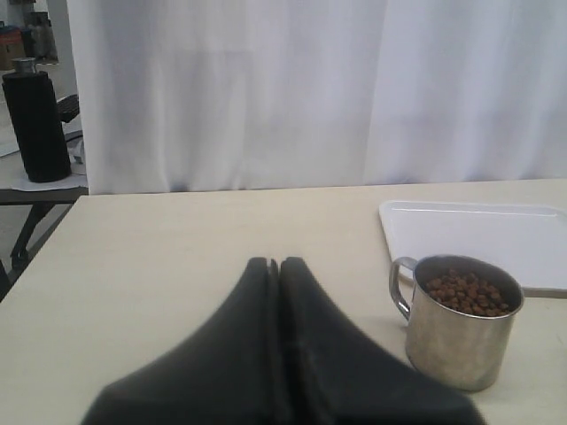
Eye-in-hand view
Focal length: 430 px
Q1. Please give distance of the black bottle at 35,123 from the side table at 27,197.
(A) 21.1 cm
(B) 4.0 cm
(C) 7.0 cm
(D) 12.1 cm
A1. D

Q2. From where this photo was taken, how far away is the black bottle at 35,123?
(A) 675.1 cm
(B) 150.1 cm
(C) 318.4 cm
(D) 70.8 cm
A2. D

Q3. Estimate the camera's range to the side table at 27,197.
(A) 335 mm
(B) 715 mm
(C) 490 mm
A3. B

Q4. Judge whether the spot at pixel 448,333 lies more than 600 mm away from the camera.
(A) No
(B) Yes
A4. A

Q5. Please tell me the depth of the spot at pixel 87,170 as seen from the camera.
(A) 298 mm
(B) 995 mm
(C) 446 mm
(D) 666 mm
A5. D

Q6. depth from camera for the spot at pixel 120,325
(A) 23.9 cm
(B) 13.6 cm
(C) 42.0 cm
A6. C

